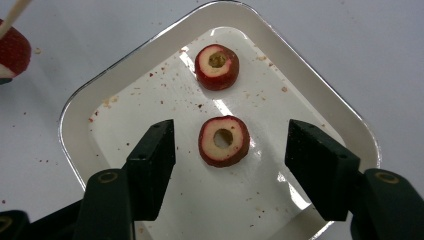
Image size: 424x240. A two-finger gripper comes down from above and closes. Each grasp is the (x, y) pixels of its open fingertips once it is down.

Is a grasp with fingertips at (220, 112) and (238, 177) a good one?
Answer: Yes

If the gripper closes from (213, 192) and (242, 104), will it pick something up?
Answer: Yes

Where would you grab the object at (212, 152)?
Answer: [[183, 149], [265, 139]]

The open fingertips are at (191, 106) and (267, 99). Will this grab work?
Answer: No

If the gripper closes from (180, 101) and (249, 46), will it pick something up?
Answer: Yes

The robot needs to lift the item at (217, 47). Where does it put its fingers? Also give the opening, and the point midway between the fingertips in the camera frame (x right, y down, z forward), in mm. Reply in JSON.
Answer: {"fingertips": [[181, 78], [253, 70]], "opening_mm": 50, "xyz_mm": [4, -31, 148]}

